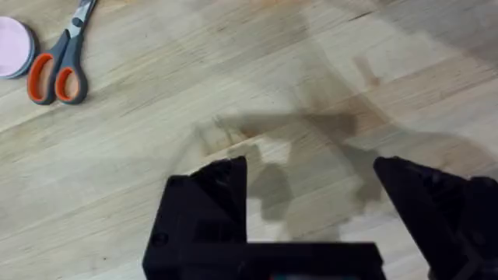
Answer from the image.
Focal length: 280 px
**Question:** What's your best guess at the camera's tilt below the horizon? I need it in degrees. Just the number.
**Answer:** 86

